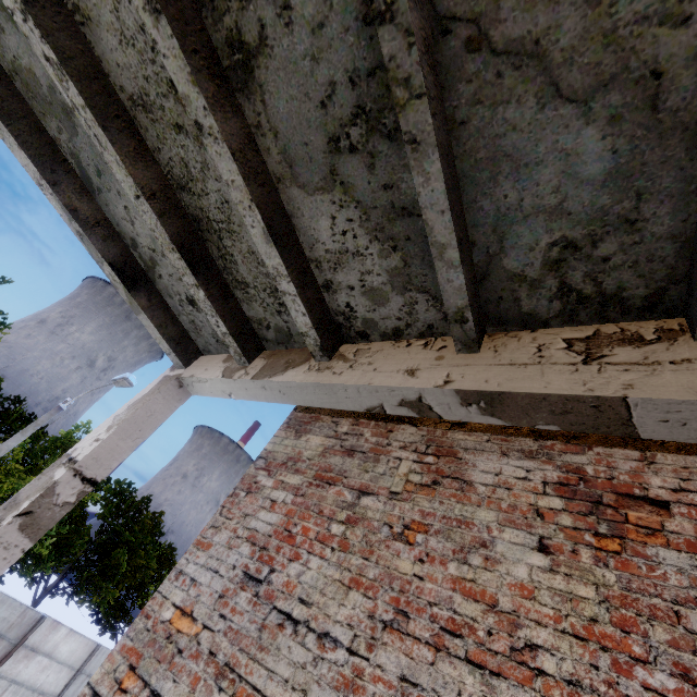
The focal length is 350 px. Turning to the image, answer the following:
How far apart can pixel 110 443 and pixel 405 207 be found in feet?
11.5

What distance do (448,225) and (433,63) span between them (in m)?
0.80

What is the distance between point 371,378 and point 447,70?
1.92 m

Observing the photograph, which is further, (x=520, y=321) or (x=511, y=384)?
(x=520, y=321)

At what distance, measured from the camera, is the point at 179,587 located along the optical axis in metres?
2.66

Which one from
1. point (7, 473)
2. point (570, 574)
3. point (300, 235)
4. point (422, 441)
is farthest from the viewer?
point (7, 473)

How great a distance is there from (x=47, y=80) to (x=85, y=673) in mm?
21112

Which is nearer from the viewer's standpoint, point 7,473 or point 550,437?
point 550,437

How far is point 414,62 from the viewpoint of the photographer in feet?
5.35

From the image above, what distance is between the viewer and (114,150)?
259cm

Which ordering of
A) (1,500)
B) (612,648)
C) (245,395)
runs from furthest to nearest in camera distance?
(1,500)
(245,395)
(612,648)

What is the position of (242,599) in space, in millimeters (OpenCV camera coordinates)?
(-736, 1739, 2414)

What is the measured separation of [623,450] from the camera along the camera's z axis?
232cm

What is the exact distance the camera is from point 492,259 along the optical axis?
91.4 inches

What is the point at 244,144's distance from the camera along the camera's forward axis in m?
2.35

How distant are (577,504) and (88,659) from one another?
2094 cm

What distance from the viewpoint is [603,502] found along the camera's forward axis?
2113 mm

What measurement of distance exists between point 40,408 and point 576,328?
279 ft

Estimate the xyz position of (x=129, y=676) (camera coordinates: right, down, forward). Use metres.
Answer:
(-1.43, 2.13, 2.26)

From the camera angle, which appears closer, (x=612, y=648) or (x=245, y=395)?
(x=612, y=648)

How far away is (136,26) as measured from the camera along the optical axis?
2.27 metres

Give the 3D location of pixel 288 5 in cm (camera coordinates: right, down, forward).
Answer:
(-33, -188, 191)

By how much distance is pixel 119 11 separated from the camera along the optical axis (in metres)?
2.26
